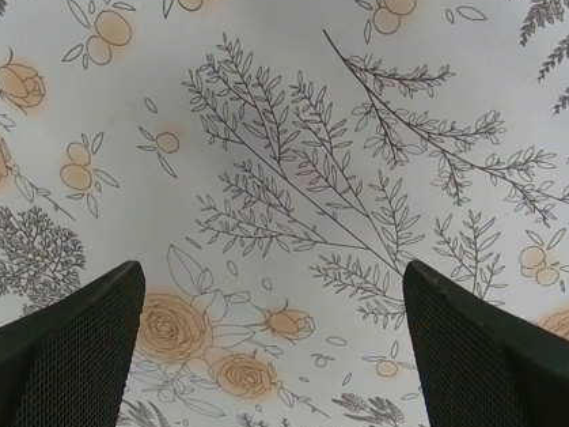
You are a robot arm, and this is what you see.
Let me know the depth of the surface at (133, 101). (Unit: metres) No need to be exact.
0.19
Tell me which of the surface at (118, 235) and the surface at (370, 98) is more distant from the lens.
surface at (118, 235)
How much extra distance from the camera does the surface at (163, 414) have compared with the surface at (494, 44), in metres? No need to be exact.
0.10
At what distance from the camera does the surface at (314, 423) appear, in metres? No need to be exact.
0.25
What is the distance between the camera and the surface at (128, 388), in metres? No need to be exact.
0.26
How far apart, point to point, are the surface at (133, 101) and the surface at (128, 388), in metres? No need to be exact.
0.14
I'm wondering how far the surface at (118, 235) is from the surface at (494, 44). (Unit: metres) No need to be exact.
0.16
